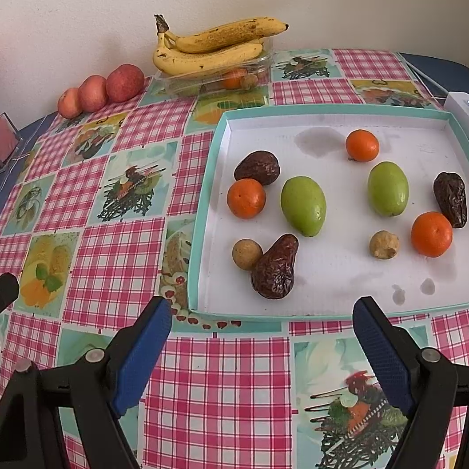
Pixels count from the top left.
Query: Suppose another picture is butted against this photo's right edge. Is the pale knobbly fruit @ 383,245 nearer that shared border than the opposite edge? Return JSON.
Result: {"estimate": "yes"}
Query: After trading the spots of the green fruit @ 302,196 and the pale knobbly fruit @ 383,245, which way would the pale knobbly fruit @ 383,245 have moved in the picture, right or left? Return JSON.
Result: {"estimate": "left"}
